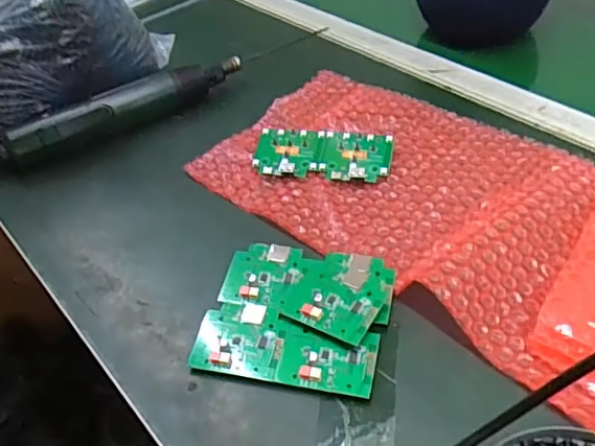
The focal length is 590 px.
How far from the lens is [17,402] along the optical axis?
912mm

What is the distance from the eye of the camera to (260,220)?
18.33 inches

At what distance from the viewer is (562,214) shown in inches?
16.51

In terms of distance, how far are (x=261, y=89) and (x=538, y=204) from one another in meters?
0.325

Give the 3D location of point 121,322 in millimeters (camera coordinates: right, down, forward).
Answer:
(-125, 70, 412)

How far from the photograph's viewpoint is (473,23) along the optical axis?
0.625m

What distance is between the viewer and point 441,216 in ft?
1.464

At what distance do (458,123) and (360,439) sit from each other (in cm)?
30.1

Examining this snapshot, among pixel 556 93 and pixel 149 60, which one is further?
pixel 556 93

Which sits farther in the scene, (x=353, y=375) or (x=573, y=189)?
(x=573, y=189)

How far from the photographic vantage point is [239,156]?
520mm

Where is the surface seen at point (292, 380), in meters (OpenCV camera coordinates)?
(-0.003, 0.097, 0.362)

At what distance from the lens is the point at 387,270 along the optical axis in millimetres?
410

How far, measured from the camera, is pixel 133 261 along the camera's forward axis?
0.447 meters

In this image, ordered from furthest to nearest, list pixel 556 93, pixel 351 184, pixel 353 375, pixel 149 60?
pixel 556 93, pixel 149 60, pixel 351 184, pixel 353 375

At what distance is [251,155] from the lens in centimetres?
51.7

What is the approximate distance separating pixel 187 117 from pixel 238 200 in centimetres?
14.0

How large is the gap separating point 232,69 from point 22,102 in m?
0.206

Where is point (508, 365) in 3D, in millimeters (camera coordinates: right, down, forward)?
(126, 85, 355)

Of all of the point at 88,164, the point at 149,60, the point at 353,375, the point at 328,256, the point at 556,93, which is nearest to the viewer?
the point at 353,375

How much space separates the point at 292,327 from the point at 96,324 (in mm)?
146

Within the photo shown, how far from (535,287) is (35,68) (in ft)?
1.512
